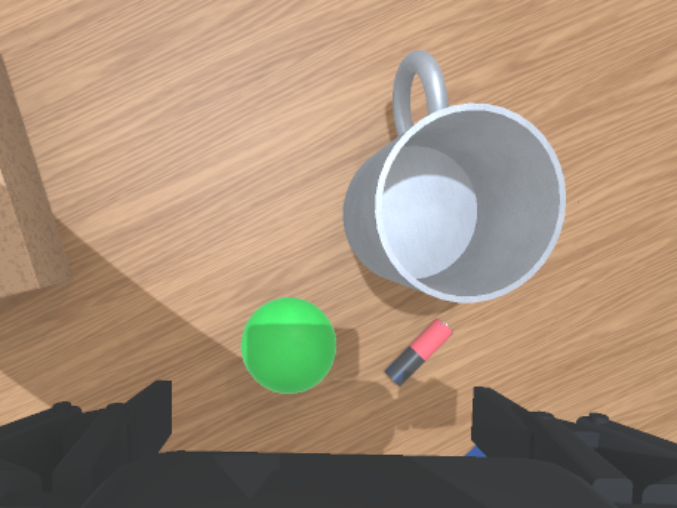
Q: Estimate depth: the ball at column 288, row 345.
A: 23.0 cm
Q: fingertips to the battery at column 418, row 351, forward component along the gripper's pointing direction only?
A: 12.5 cm
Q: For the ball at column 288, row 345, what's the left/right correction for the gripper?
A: Left: 1.4 cm
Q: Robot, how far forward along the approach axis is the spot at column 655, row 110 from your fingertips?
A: 14.4 cm
